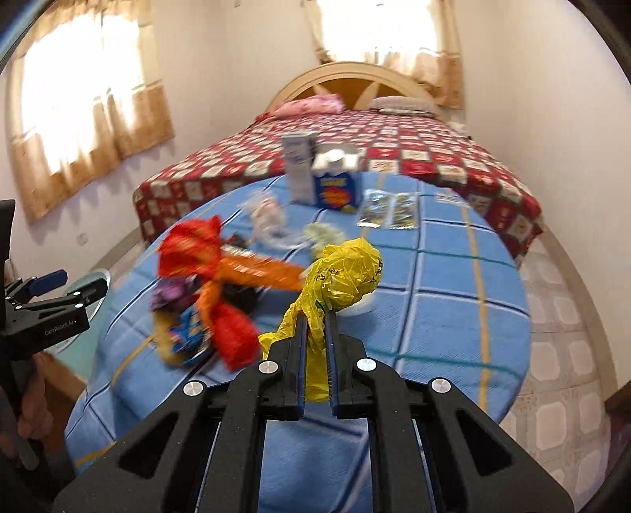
Prompt: Is the yellow bag at pixel (347,272) more than 59 mm from where the picture was taken?
Response: yep

Prompt: Is pixel (343,206) more than 600 mm from where the picture was taken?
Response: nope

Prompt: Is the tabletop at pixel (454,300) more than 500 mm from where the picture was taken?
Response: nope

Prompt: Is pixel (276,63) more than 3000 mm from where the picture was taken?
Response: nope

Prompt: Is pixel (294,57) more than 5000 mm from where the picture was taken?
Response: nope

Prompt: Is pixel (176,339) more than 310 mm from where the picture was taken?
Response: nope

Prompt: Compared to pixel (463,357), how much farther from the lens is pixel (193,249), in millimetres? Digits only.
Response: 47

